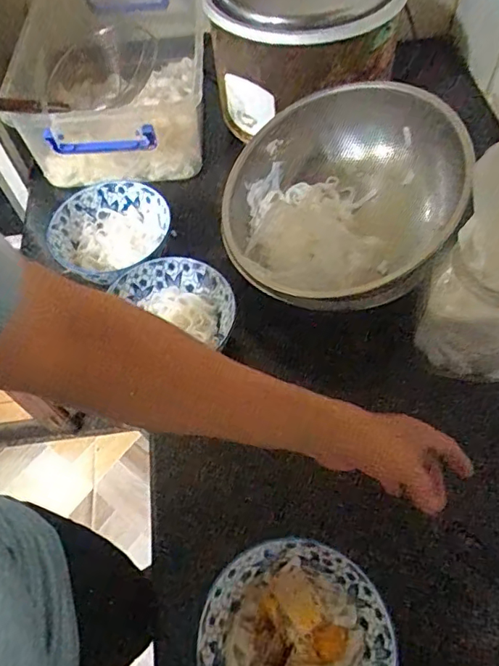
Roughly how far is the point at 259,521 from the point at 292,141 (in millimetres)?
509

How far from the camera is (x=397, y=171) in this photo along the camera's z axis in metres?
0.654

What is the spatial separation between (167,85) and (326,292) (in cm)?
50.2

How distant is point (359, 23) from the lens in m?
0.568

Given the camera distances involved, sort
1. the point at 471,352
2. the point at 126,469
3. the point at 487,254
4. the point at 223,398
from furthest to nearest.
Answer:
the point at 126,469 → the point at 471,352 → the point at 487,254 → the point at 223,398

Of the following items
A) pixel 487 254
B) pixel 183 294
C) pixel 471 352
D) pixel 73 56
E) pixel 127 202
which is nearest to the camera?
pixel 487 254

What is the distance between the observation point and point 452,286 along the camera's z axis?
1.740 ft

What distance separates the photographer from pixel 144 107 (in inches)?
33.90

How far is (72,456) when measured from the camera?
131.6cm

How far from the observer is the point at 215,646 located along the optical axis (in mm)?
465

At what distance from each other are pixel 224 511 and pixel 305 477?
0.111 m

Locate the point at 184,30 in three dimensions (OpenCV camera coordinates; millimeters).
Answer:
(-118, -548, 932)

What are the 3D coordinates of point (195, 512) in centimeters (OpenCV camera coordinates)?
(-6.6, 21.8, 62.7)

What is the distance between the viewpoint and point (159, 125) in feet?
2.788

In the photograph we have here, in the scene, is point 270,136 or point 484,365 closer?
point 484,365

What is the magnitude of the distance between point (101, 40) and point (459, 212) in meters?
0.763

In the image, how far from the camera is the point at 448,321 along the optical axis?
1.857 feet

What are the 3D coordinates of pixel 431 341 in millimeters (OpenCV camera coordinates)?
(216, 10, 610)

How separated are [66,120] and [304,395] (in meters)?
0.606

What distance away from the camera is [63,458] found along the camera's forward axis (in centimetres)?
131.8

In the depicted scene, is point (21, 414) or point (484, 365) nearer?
point (484, 365)

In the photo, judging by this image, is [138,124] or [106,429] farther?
[106,429]

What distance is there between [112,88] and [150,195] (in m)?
0.327
